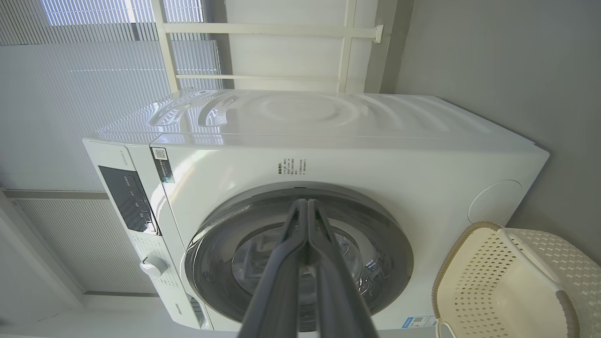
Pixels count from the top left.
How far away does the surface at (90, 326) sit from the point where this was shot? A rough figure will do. It's about 1.56 meters away.
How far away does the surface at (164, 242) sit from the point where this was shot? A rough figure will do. It's about 0.46 meters away.
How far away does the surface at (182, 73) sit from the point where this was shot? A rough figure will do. It's about 1.05 meters away.
